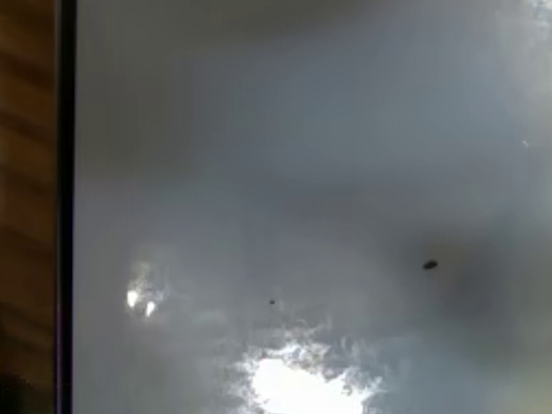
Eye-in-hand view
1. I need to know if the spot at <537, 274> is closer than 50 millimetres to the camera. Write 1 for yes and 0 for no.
0
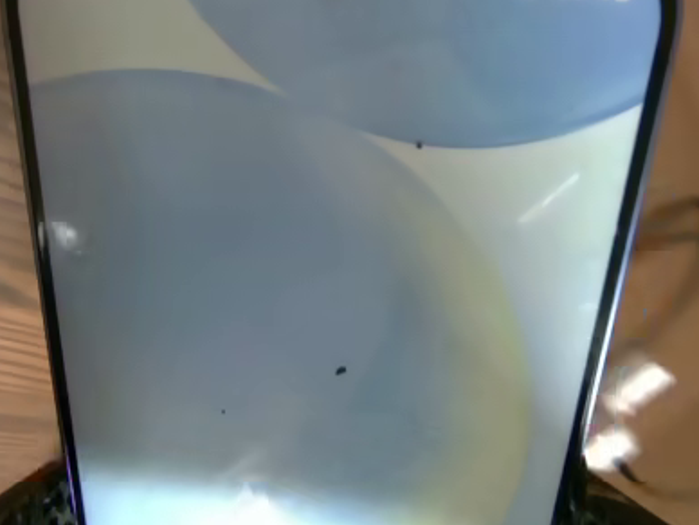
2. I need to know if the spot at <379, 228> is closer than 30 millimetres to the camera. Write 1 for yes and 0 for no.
0
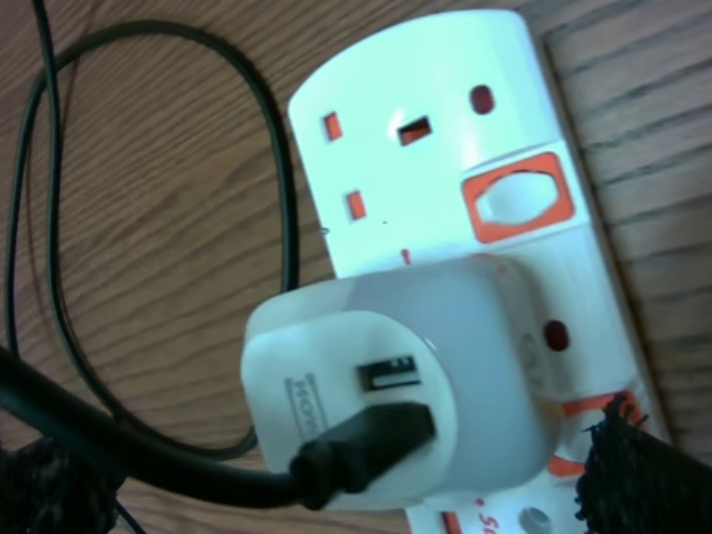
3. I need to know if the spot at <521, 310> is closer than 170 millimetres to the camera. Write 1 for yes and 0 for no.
1
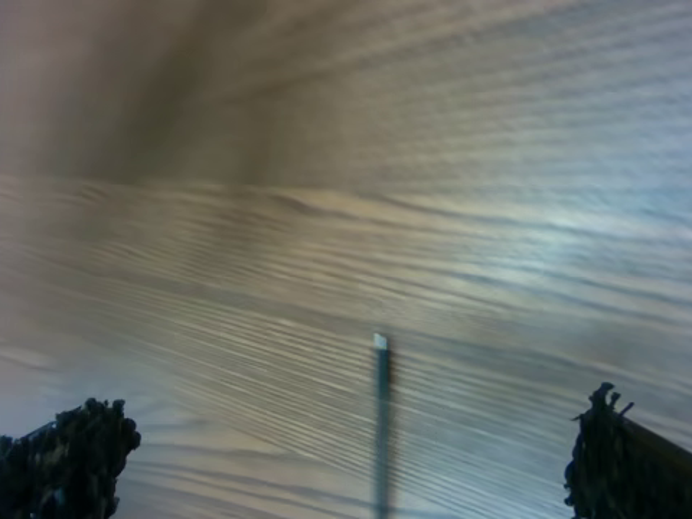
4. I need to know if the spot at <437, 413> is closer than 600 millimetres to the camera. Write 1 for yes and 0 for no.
1
